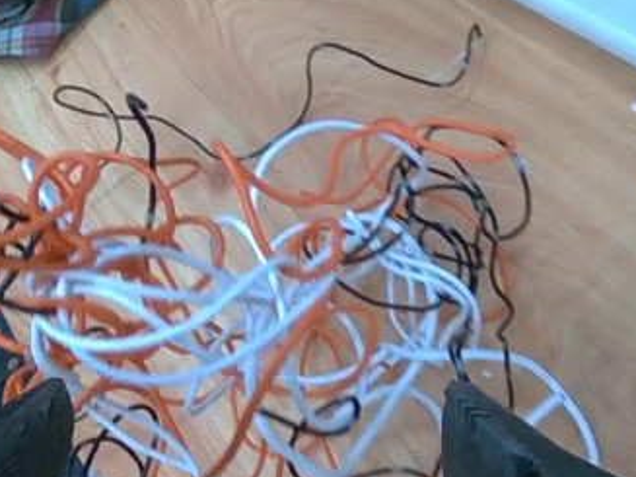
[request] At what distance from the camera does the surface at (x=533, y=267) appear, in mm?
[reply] 279 mm
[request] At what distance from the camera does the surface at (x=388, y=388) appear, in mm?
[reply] 279 mm
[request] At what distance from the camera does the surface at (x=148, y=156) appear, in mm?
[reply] 372 mm
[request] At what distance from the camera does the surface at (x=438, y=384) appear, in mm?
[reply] 276 mm
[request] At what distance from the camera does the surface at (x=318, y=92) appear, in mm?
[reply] 347 mm
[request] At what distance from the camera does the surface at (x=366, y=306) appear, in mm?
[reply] 295 mm
